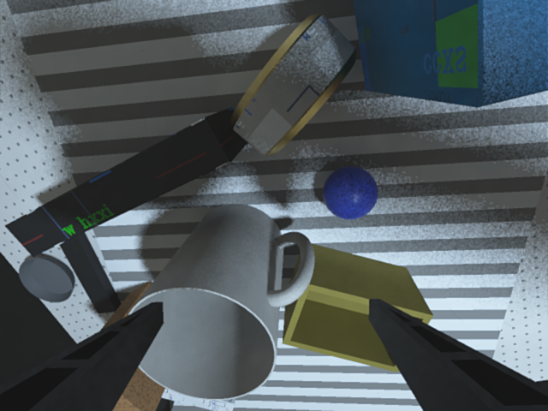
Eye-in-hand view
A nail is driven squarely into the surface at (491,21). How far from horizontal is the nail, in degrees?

90

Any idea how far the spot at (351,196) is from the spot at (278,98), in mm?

96

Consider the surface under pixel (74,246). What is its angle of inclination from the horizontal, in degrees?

0

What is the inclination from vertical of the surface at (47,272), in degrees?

90

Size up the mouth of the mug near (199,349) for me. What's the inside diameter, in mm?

90

